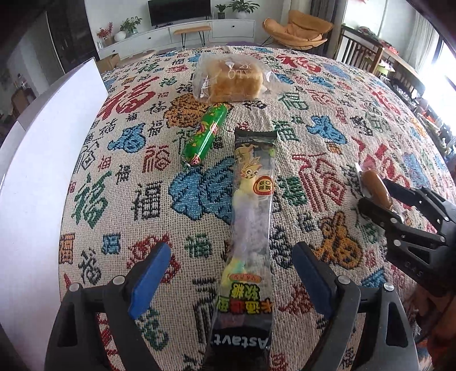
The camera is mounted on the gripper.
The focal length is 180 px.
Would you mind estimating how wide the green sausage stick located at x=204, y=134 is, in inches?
0.8 in
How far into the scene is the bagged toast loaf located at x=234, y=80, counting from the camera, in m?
0.182 m
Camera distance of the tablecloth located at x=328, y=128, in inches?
7.8 in
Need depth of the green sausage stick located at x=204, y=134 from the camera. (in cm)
15.8 cm
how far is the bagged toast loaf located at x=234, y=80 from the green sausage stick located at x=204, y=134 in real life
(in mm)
92 mm
